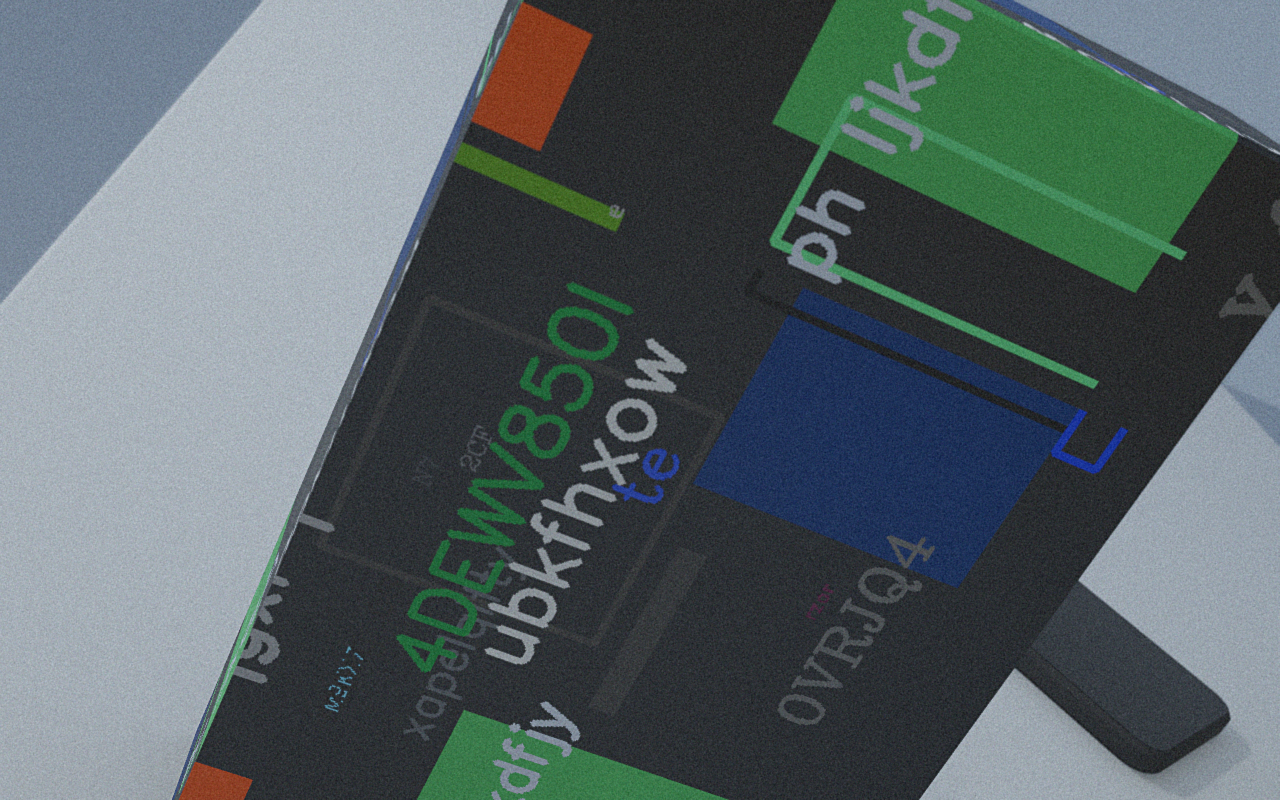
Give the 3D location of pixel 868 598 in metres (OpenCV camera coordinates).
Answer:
(0.031, 0.027, 0.193)

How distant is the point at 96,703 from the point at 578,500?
109 millimetres

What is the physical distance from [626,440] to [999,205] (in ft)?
0.178

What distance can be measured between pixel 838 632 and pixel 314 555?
0.072 meters

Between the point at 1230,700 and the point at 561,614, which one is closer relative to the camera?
the point at 561,614

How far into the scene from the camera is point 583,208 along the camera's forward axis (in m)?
0.166

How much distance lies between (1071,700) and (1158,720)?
2.8 cm

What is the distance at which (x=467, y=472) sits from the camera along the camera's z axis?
0.182 meters

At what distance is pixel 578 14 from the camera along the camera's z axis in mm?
156

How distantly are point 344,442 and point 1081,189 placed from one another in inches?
3.75

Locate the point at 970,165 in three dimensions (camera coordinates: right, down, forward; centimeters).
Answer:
(3.9, -2.7, 16.6)

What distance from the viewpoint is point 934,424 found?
0.595 ft

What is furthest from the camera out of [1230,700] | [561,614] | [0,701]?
[1230,700]

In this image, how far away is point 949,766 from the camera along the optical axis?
13.65 inches

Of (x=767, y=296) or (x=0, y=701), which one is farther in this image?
(x=0, y=701)

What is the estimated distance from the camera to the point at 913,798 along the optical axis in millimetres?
210

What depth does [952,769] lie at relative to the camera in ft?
1.136

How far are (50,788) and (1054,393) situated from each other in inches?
6.44

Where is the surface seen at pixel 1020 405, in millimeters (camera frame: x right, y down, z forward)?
(49, 1, 181)

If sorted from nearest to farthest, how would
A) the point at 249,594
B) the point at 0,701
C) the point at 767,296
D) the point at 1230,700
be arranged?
the point at 767,296 → the point at 0,701 → the point at 249,594 → the point at 1230,700

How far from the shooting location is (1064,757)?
37.6 centimetres

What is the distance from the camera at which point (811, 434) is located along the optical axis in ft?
0.595
